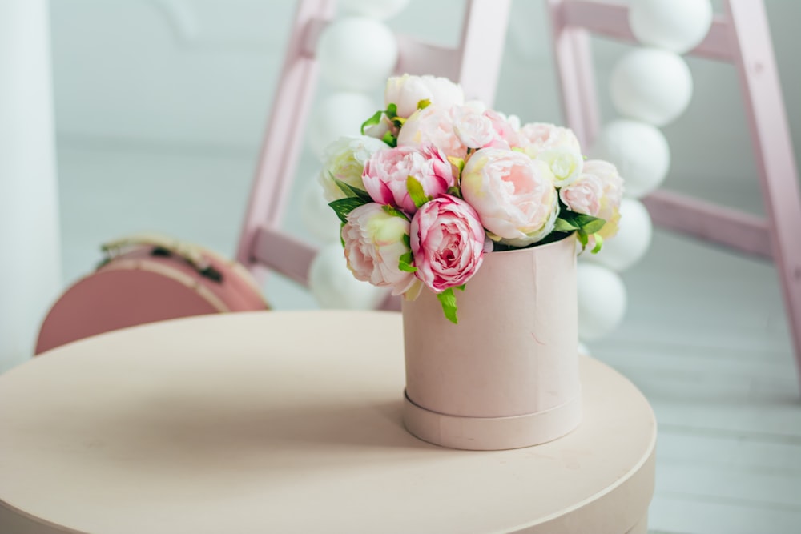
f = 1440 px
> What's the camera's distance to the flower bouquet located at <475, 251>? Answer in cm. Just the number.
124.3
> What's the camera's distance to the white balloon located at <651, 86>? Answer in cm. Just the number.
215.4
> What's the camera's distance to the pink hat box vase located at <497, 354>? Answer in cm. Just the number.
130.6
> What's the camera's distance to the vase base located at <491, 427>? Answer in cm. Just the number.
132.4
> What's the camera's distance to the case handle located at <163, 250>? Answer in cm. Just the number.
200.5
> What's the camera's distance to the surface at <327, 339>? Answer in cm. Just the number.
160.3
